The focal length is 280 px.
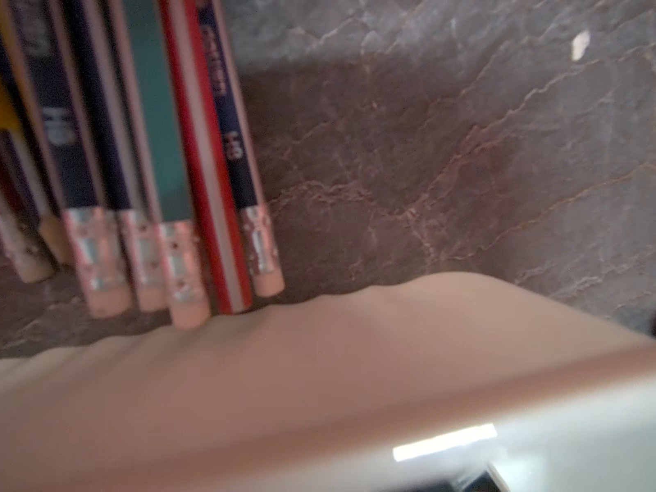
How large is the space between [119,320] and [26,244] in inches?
1.18

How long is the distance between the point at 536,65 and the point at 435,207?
48 millimetres

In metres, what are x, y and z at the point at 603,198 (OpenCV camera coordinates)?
(0.094, -0.015, 0.093)

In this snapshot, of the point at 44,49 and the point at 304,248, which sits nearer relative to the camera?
the point at 44,49

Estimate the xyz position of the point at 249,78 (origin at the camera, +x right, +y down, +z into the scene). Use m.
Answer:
(-0.021, -0.043, 0.075)

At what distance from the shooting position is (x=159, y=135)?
0.048 m

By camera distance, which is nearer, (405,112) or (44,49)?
(44,49)

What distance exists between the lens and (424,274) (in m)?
0.092

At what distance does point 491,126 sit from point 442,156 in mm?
17

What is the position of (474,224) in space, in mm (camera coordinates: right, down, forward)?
(48, -7, 91)

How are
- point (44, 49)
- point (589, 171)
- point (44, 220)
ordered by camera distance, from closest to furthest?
point (44, 49) < point (44, 220) < point (589, 171)

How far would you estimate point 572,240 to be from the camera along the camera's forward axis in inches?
3.76

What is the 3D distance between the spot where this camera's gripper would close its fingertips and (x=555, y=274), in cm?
9.0

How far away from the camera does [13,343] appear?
0.278 feet

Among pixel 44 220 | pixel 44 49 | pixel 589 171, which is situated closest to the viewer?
pixel 44 49

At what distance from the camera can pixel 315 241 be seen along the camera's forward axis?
3.41 inches

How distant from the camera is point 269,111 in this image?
0.254 ft

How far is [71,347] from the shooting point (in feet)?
0.280

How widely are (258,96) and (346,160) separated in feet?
0.096

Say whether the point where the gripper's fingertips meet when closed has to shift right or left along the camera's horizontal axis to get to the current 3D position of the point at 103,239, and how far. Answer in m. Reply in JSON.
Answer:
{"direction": "left", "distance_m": 0.041}

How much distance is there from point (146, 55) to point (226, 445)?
0.063m

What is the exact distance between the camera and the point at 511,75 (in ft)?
0.269

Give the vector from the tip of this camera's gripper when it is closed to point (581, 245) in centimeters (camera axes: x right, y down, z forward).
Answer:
(8.8, -5.0, 0.1)

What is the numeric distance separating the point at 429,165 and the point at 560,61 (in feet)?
0.159

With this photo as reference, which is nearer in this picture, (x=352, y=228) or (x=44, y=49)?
(x=44, y=49)

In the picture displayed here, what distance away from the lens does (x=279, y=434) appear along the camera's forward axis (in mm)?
48
